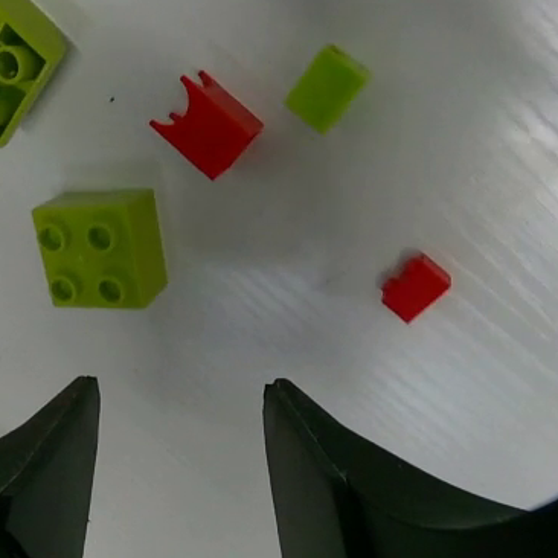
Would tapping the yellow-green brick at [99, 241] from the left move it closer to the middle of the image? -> yes
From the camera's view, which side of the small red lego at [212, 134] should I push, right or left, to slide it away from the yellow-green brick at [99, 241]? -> left
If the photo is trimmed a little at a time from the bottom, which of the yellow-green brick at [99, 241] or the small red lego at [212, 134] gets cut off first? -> the yellow-green brick
